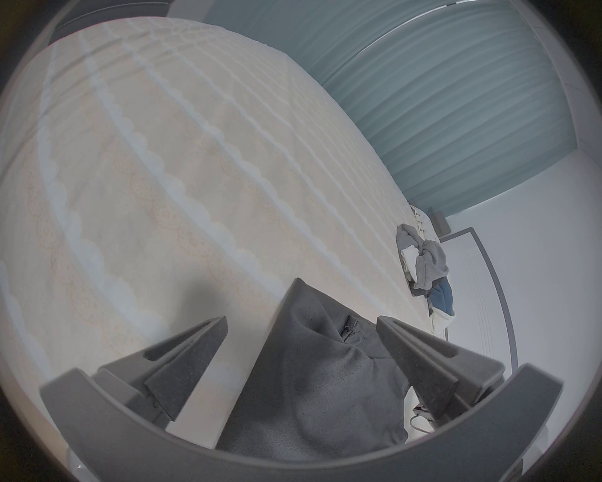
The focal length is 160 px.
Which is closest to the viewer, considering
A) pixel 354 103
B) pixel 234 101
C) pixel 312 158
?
pixel 234 101

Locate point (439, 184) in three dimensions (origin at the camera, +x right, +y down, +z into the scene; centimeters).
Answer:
(131.0, -53.1, 117.9)

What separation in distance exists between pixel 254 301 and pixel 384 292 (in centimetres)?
25.0

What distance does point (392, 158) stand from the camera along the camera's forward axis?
3.985 feet

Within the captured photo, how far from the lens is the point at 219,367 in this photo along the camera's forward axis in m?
0.08

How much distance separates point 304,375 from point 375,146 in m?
1.57

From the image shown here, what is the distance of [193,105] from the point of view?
132 millimetres

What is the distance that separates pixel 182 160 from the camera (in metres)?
0.11

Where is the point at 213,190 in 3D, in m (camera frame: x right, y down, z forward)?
(-0.073, -0.043, 0.125)

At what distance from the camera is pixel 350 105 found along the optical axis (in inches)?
41.28

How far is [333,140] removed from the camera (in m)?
0.39

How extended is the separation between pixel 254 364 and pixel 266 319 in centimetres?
3.5

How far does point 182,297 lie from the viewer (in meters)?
0.09

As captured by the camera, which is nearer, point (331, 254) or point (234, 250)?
point (234, 250)

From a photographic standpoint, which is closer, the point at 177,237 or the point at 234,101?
the point at 177,237

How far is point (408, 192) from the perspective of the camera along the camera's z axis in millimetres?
1365

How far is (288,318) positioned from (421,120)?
5.298 ft

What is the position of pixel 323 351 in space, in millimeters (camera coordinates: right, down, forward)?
(20, 94, 122)

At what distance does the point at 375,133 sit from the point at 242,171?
1459mm

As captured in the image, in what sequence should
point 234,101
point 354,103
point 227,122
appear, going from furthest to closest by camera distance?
point 354,103 > point 234,101 > point 227,122

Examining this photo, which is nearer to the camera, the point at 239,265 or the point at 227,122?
the point at 239,265

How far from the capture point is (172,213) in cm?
9.7

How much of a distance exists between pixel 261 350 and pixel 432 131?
167.4cm
